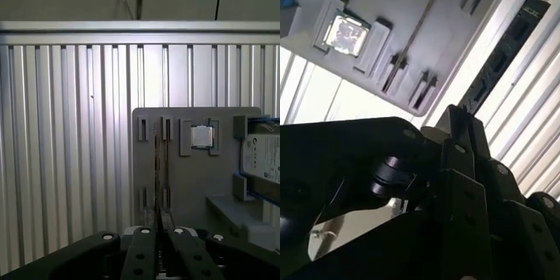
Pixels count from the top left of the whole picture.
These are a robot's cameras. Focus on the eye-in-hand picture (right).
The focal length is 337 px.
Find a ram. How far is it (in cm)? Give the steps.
Position in the image: (505, 50)
Edge pixels: (466, 109), (540, 0)
Size in pixels = sqrt((540 - 466)^2 + (109 - 0)^2) = 132 px
Actual size: about 5.6 cm
Depth = focal length * actual size / size in pixels = 337 * 5.6 / 132 = 14.3 cm
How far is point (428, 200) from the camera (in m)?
0.102
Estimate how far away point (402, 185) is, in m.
0.109
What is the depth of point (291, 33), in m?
0.328
